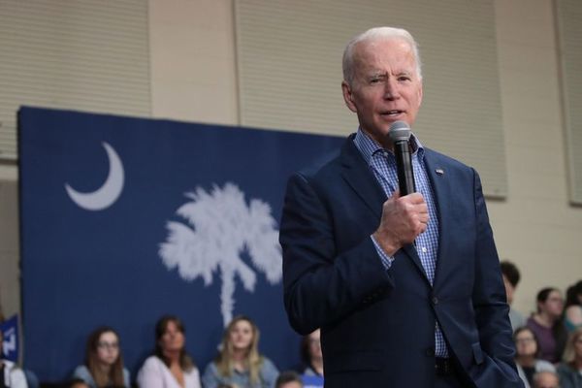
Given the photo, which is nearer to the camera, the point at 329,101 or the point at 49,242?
the point at 49,242

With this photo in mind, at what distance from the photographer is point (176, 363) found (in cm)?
1580

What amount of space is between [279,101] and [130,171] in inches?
140

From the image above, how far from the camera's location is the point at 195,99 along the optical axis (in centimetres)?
1930

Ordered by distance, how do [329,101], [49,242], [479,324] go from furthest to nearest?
[329,101], [49,242], [479,324]

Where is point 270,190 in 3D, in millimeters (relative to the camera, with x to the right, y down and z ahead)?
(-161, -26, 17969)

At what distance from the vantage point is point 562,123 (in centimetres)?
2334

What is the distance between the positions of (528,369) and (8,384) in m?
4.60

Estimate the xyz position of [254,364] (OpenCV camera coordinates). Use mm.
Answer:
(-250, 1168, 15930)

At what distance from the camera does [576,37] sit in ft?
77.6

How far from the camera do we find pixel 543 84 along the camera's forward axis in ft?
76.5

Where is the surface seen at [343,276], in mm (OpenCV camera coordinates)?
(110, 172, 4824)

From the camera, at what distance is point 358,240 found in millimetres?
5051

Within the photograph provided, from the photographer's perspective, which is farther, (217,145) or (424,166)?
(217,145)

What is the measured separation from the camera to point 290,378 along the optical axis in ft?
48.1

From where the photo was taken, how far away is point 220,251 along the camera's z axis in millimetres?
17375

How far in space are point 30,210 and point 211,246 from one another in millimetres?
2034

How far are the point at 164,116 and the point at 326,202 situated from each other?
45.1 ft

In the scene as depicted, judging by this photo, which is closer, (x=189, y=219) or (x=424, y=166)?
(x=424, y=166)

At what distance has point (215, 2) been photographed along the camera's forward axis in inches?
780

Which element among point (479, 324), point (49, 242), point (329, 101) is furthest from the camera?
point (329, 101)

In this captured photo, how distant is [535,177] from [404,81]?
1772 centimetres

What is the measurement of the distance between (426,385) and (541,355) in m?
13.3
